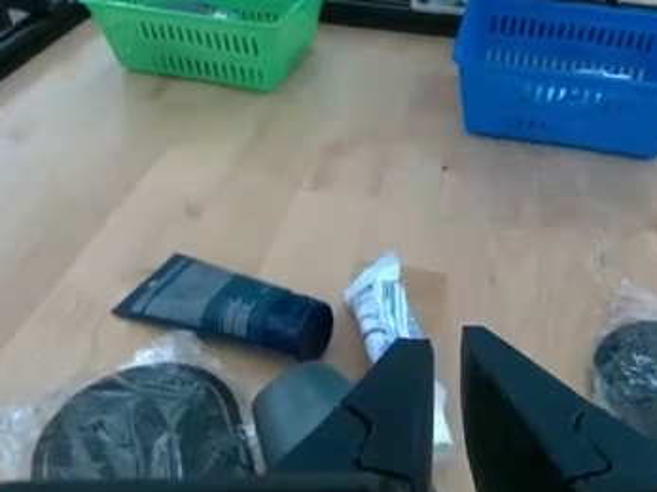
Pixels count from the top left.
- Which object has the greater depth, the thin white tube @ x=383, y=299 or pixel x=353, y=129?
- pixel x=353, y=129
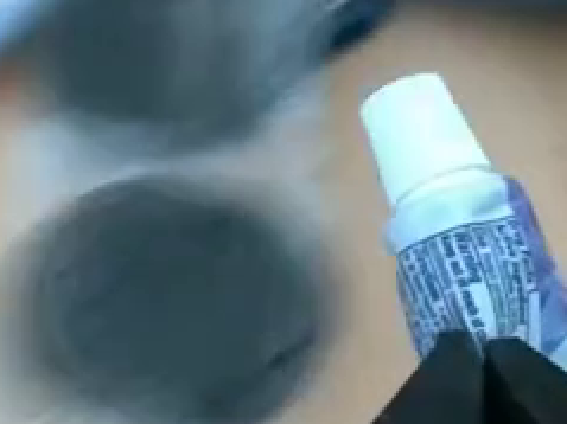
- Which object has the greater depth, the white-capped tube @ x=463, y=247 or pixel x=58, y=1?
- pixel x=58, y=1
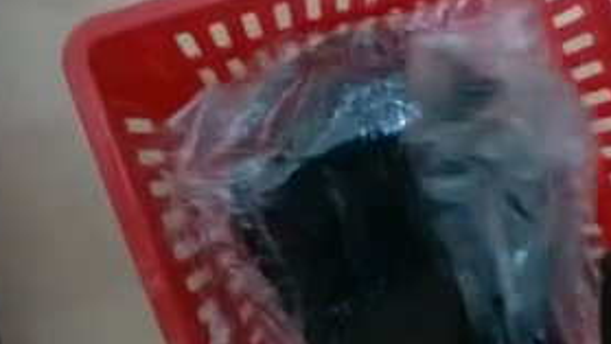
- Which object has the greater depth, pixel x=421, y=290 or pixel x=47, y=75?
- pixel x=47, y=75
